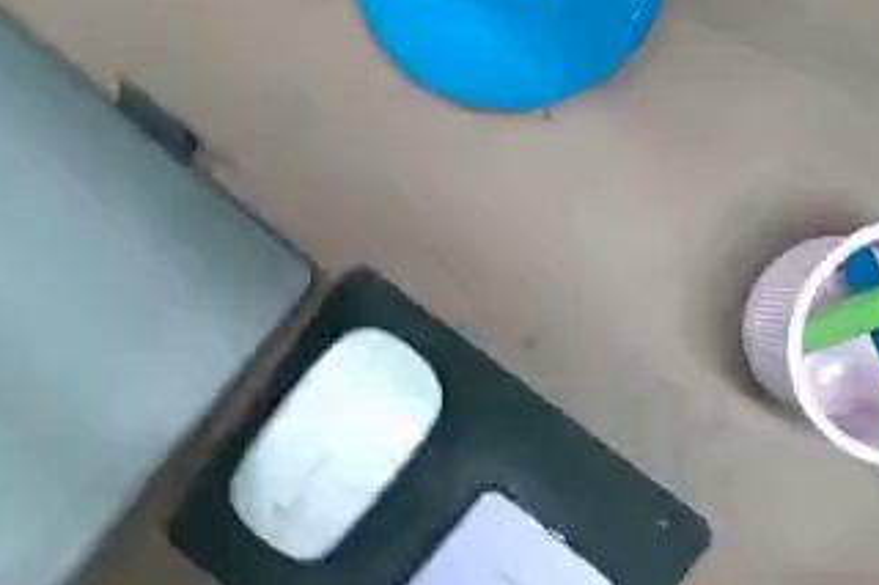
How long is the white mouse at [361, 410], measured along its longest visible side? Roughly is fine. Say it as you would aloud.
eleven centimetres
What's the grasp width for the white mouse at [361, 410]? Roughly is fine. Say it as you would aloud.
six centimetres
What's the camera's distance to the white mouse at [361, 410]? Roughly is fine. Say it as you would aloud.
forty-seven centimetres
